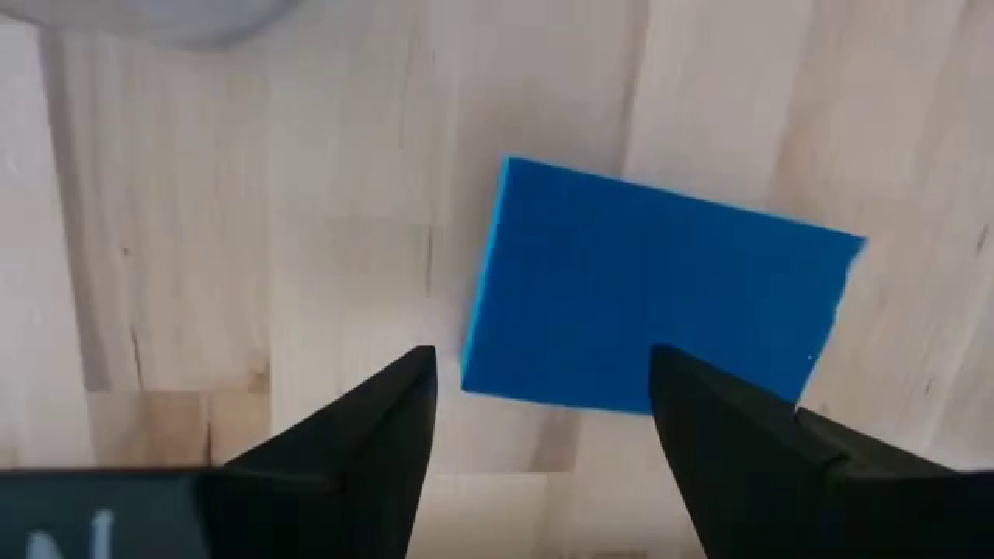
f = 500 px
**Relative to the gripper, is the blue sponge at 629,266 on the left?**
no

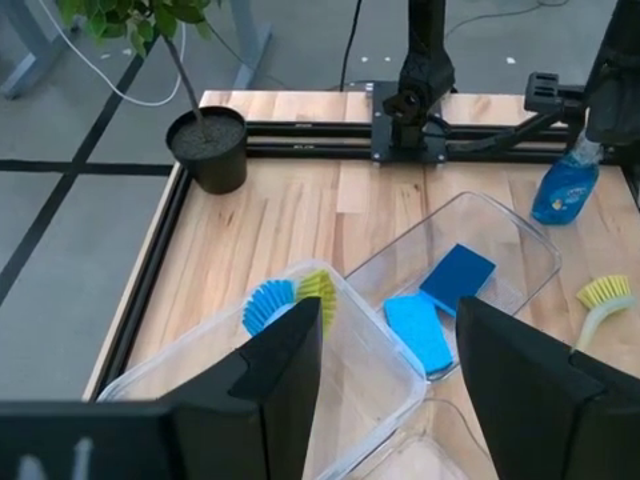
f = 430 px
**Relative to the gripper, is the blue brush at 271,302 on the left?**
yes

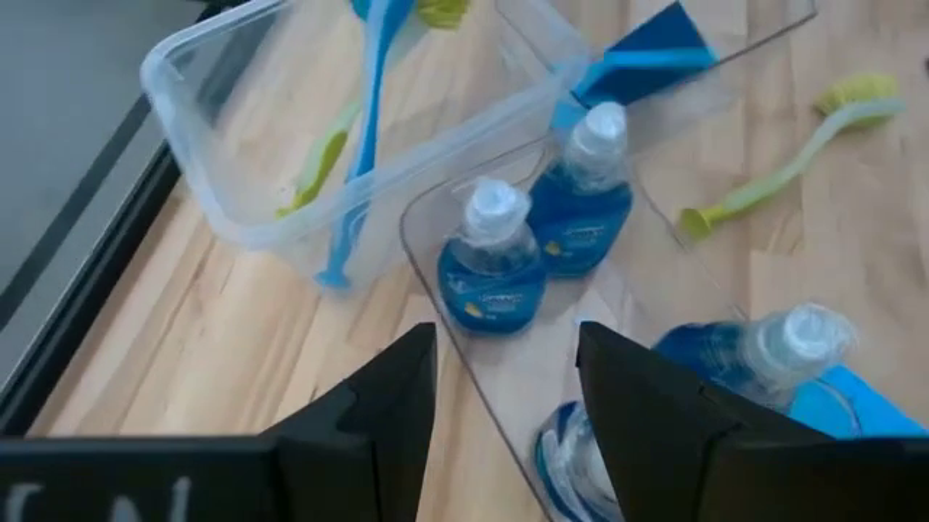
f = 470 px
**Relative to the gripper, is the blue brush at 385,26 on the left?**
yes

